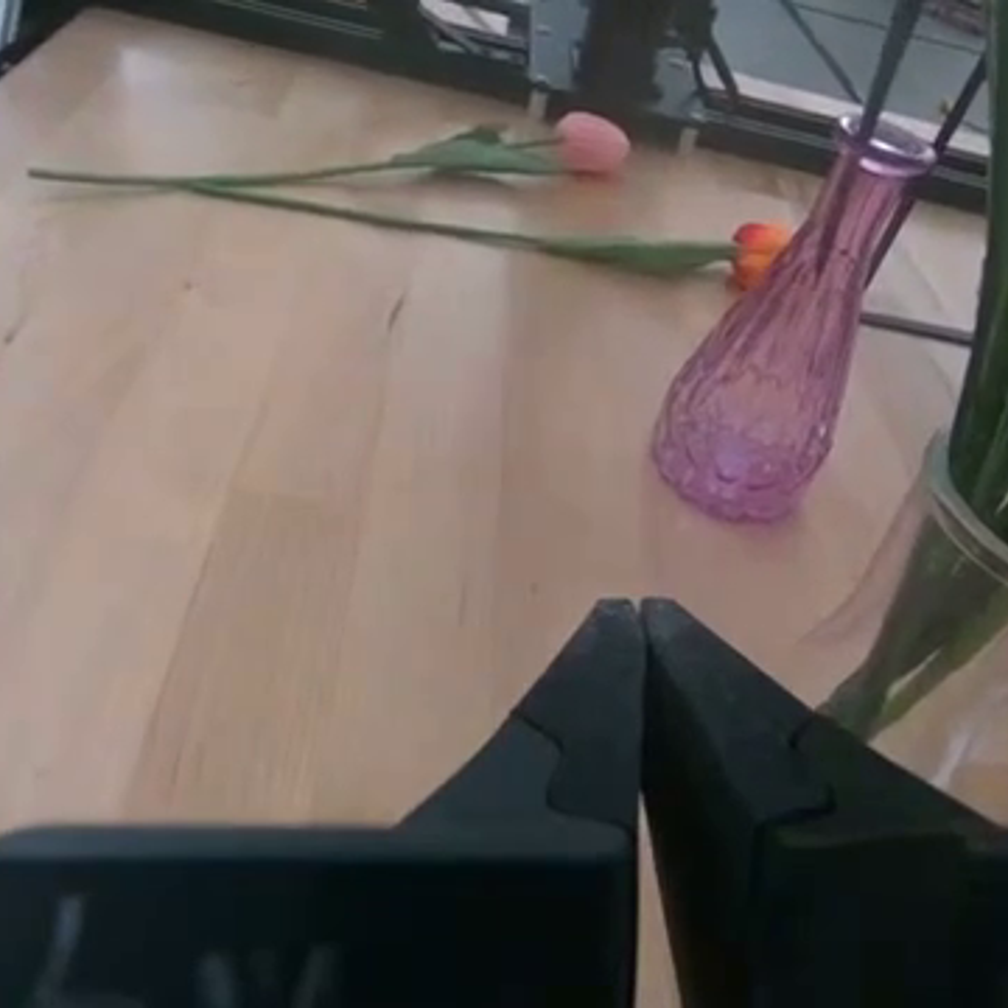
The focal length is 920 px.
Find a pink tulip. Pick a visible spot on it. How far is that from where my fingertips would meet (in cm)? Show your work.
Where the fingertips would meet: at (642, 658), depth ≈ 10.9 cm
Pink tulip: at (595, 141), depth ≈ 54.1 cm
Ahead = object depth - fingertip depth = 54.1 - 10.9 = 43.2 cm
Right of the fingertips ≈ 1.4 cm
Down from the fingertips ≈ -23.3 cm
Total distance = √(ahead² + right² + down²) = √(43.2² + 1.4² + (-23.3)²) = 49.1 cm
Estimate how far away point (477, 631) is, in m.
0.29
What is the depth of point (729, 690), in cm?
8.1
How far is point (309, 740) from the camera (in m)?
0.25
